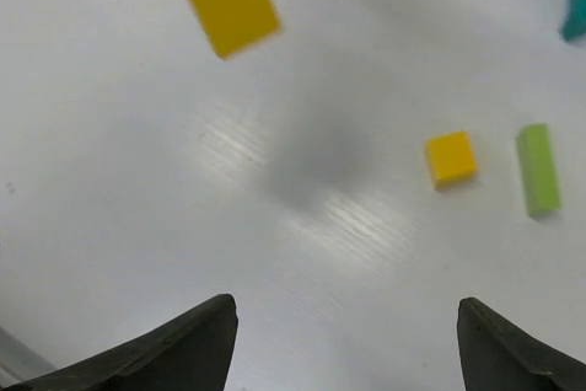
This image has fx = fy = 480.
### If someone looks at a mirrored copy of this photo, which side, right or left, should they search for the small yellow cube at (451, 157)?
left

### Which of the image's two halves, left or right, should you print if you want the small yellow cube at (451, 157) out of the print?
left

